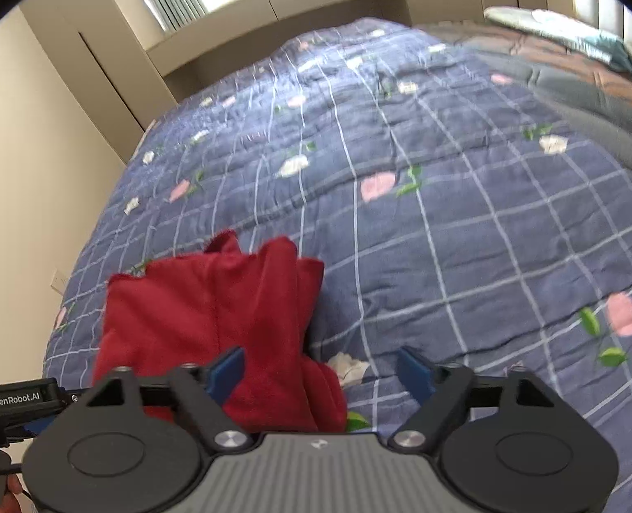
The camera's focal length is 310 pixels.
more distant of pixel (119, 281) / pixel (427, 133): Pixel (427, 133)
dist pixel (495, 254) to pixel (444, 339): 0.089 meters
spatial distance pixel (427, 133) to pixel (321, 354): 0.307 meters
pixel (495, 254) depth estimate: 0.226 meters
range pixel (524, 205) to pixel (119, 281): 0.441 meters
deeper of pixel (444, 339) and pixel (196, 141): Pixel (196, 141)
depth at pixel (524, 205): 0.244 meters
